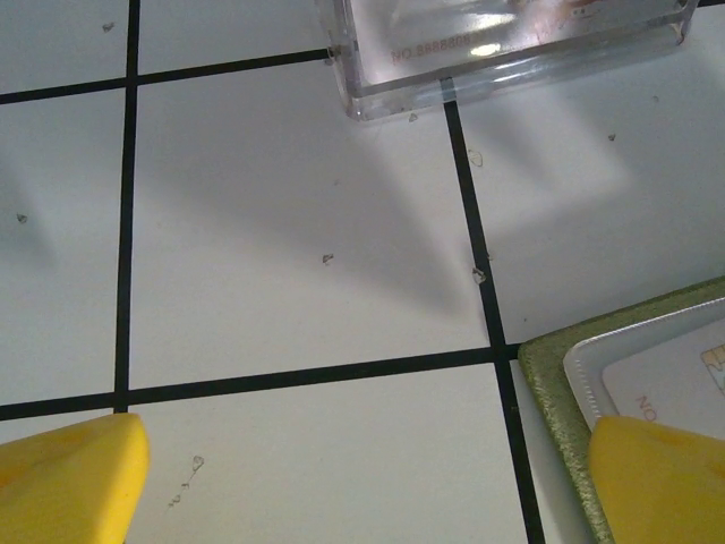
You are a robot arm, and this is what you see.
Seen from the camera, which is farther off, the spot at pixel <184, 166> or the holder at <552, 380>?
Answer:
the spot at pixel <184, 166>
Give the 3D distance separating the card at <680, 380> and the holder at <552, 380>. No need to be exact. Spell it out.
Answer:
three centimetres
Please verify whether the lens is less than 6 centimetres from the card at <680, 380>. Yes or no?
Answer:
no
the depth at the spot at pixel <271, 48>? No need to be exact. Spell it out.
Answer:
fourteen centimetres
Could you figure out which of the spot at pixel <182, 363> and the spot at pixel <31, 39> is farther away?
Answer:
the spot at pixel <31, 39>
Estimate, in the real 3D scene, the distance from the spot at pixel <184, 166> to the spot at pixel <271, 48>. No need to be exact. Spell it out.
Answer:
five centimetres
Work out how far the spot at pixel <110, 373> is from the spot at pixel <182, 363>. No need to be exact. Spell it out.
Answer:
two centimetres
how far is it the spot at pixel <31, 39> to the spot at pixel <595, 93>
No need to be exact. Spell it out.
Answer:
nineteen centimetres
